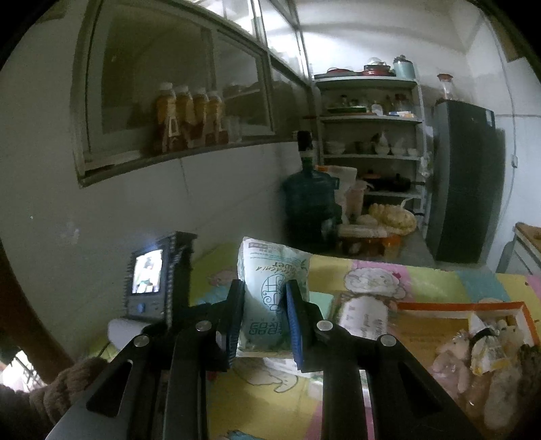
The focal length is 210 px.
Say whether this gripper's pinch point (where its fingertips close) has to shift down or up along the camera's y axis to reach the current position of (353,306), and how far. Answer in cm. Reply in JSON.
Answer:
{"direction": "down", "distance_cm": 5.7}

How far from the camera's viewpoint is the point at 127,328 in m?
0.123

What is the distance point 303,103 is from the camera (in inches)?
67.21

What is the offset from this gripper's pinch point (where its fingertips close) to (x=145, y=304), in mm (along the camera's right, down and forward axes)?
(-102, 25, 16)

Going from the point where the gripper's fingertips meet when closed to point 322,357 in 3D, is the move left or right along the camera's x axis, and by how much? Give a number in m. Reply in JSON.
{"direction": "right", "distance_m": 0.020}

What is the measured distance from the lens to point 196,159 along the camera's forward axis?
0.501 m

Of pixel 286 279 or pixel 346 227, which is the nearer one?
pixel 286 279

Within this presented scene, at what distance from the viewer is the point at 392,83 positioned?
4.232ft

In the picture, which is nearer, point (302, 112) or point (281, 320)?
point (281, 320)

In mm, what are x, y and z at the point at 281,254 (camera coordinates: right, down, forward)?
(10, 14, 129)

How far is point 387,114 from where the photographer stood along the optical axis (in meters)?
1.533

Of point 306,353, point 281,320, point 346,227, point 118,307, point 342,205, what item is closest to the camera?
point 306,353

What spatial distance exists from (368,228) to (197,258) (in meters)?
0.790

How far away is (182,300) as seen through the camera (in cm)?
15.4

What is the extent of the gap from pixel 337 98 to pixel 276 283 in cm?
227.2

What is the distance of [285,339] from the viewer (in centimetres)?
10.0

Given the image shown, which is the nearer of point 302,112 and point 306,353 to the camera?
point 306,353

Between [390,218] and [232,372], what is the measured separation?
118.0 cm

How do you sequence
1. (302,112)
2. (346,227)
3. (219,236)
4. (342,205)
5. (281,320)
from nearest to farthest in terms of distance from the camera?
(281,320) → (219,236) → (346,227) → (342,205) → (302,112)

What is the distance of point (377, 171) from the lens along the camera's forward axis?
1.821 m

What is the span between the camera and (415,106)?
132.9 cm

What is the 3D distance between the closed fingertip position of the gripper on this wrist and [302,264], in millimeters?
28

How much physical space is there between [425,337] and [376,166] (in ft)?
6.554

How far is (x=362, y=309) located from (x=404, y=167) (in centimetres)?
207.0

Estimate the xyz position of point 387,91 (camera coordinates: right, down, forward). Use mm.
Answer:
(1233, -1422, 1492)

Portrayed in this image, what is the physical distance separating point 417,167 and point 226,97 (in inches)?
72.51

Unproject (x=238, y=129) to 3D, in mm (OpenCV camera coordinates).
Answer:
(-96, -360, 670)
